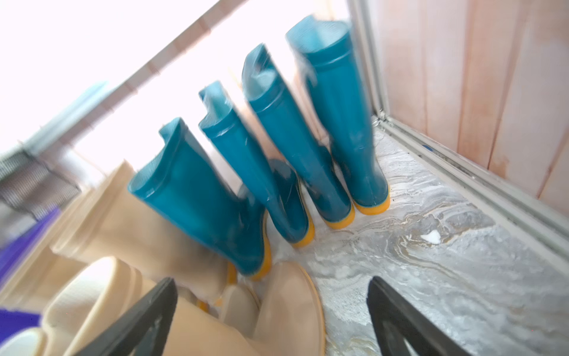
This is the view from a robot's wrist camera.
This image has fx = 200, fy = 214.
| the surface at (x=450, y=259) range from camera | 0.25 metres |
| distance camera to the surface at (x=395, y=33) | 0.37 metres |
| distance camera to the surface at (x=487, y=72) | 0.26 metres |
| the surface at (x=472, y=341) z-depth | 0.21 metres |
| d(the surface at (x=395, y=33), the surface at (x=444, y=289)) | 0.39 metres |
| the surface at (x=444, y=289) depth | 0.24 metres |
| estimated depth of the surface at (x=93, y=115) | 0.46 metres |
